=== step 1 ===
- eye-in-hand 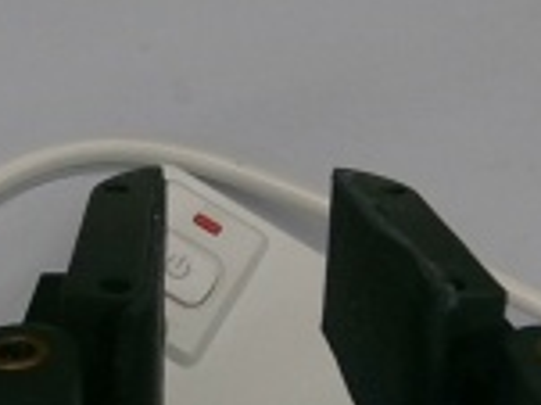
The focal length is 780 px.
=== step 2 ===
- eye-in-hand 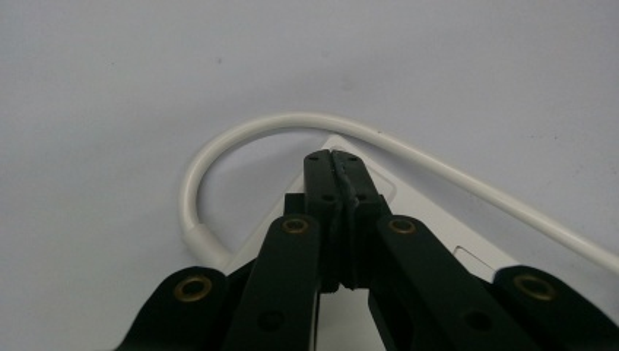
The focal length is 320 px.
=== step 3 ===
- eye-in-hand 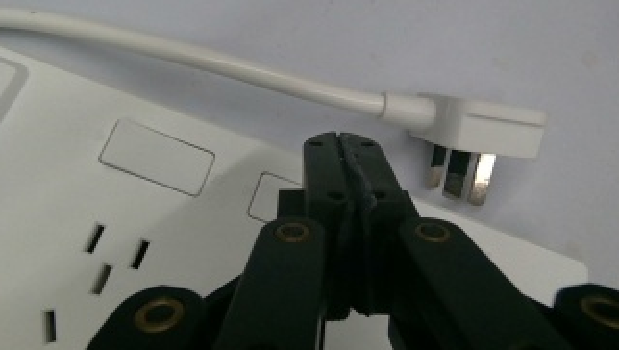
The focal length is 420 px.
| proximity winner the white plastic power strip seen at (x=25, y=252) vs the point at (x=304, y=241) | The point at (x=304, y=241). |
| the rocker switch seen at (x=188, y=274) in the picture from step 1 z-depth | 0.174 m. |
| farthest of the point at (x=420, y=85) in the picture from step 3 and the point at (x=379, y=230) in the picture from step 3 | The point at (x=420, y=85) in the picture from step 3. |
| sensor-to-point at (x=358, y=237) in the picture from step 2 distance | 0.079 m. |
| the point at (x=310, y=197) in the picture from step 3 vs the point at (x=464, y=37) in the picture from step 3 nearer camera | The point at (x=310, y=197) in the picture from step 3. |
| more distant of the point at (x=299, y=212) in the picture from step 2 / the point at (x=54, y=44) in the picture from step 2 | The point at (x=54, y=44) in the picture from step 2. |
